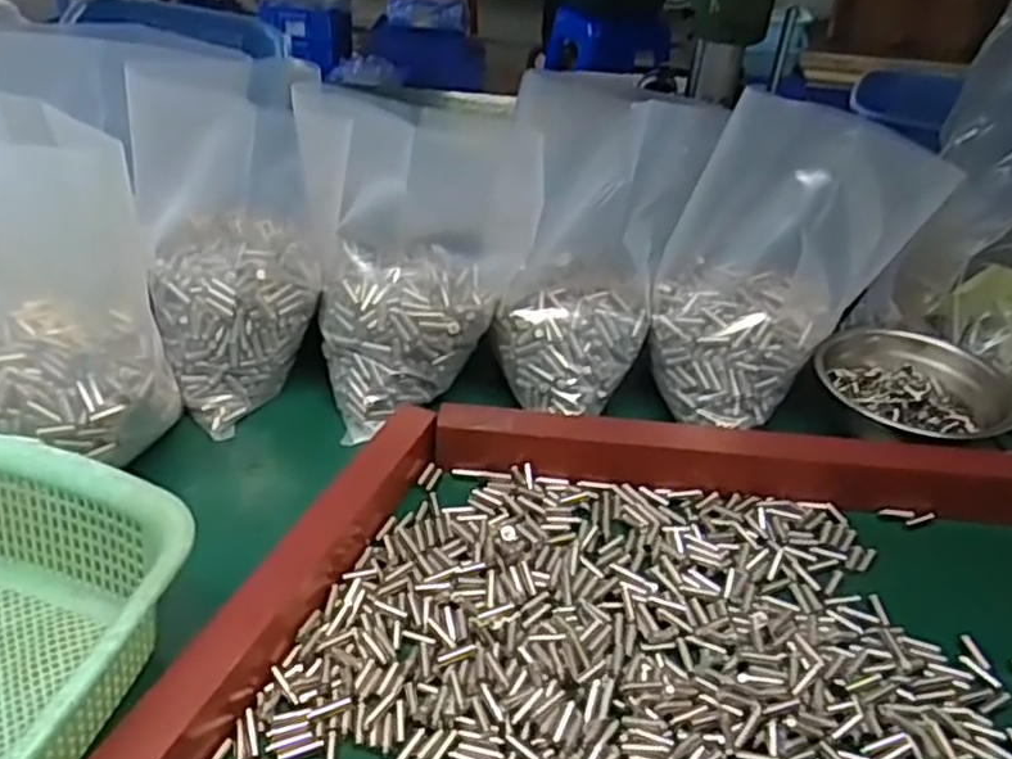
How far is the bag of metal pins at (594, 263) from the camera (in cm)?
54.8
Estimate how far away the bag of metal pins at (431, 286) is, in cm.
56.4
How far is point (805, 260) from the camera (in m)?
0.52
